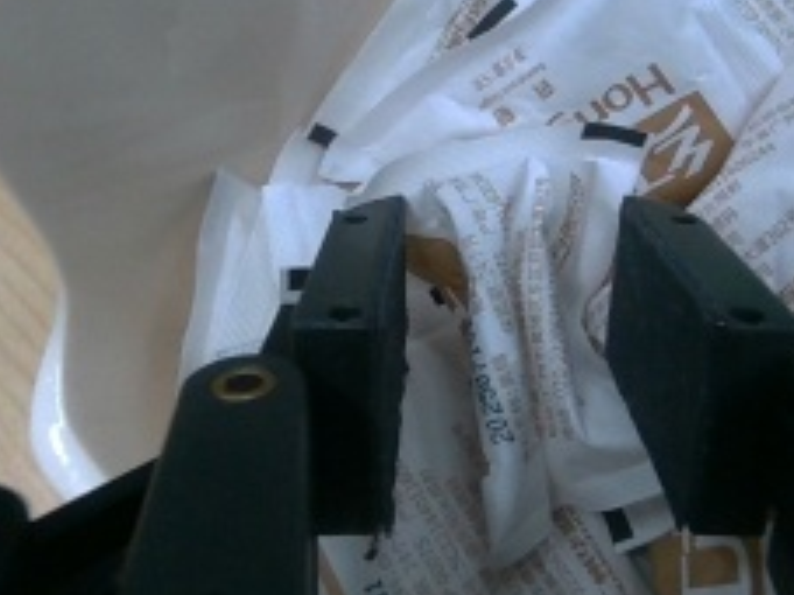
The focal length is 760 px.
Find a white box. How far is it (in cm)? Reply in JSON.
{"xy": [131, 36], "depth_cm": 8.7}
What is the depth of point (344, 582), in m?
0.081
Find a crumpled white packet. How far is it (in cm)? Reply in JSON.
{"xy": [512, 337], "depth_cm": 9.7}
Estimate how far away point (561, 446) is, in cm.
9.4
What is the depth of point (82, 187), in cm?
9.3
